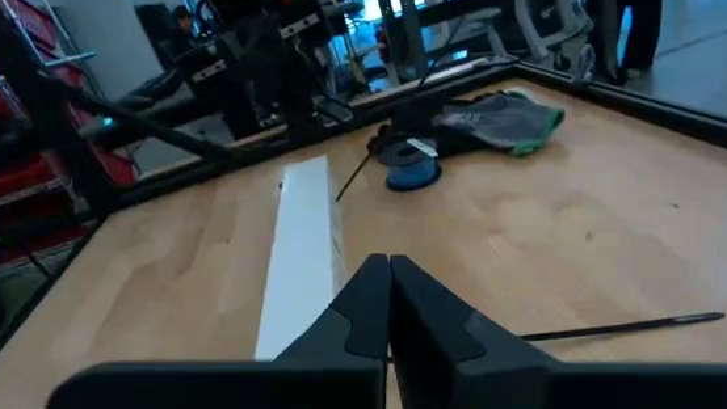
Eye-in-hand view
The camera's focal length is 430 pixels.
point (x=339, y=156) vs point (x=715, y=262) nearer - point (x=715, y=262)
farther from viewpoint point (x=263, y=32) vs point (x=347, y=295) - point (x=263, y=32)
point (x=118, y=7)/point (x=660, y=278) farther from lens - point (x=118, y=7)
